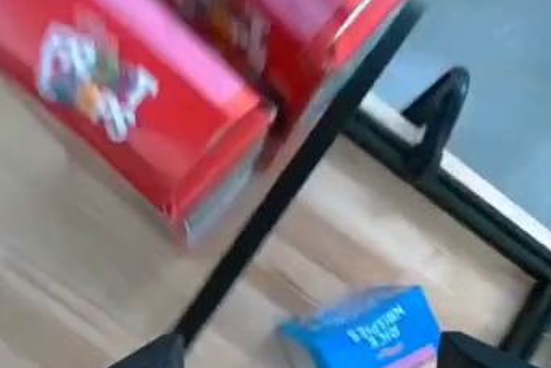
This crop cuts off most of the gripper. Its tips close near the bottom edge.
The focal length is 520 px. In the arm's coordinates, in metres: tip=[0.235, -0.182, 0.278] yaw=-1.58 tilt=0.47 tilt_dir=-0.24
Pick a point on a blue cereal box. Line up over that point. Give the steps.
Blue cereal box: at (363, 342)
Where the gripper would land: (238, 324)
Offset right in the image ≈ 0.060 m
Offset up in the image ≈ -0.007 m
Image right, in the arm's axes = (cos(yaw), sin(yaw)) = (cos(-1.58), sin(-1.58)) = (-0.009, -1.000)
Image up, in the arm's axes = (-sin(yaw), cos(yaw)) = (1.000, -0.009)
Move = offset right × image right + offset up × image up = 0.060 × (-0.009, -1.000) + (-0.007) × (1.000, -0.009) = (-0.008, -0.060) m
Target = tip + move = (0.235, -0.182) + (-0.008, -0.060) = (0.227, -0.242) m
Length of the move = √((-0.008)² + (-0.060)²) = 0.061 m
Lined up to begin with (within 0.02 m)? 0.061 ≥ 0.02, so no
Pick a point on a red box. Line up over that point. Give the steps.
Red box: at (76, 34)
Where the gripper would land: (238, 324)
Offset right in the image ≈ -0.056 m
Offset up in the image ≈ 0.076 m
Image right, in the arm's axes = (cos(yaw), sin(yaw)) = (cos(-1.58), sin(-1.58)) = (-0.009, -1.000)
Image up, in the arm's axes = (-sin(yaw), cos(yaw)) = (1.000, -0.009)
Move = offset right × image right + offset up × image up = -0.056 × (-0.009, -1.000) + 0.076 × (1.000, -0.009) = (0.077, 0.055) m
Target = tip + move = (0.235, -0.182) + (0.077, 0.055) = (0.312, -0.127) m
Length of the move = √(0.077² + 0.055²) = 0.095 m
Lined up to begin with (within 0.02 m)? 0.095 ≥ 0.02, so no
